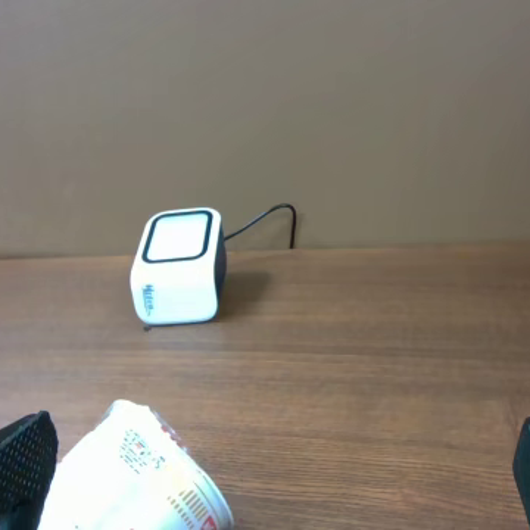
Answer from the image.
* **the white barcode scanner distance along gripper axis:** 14.8 in
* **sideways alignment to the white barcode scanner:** Left: 4.4 in
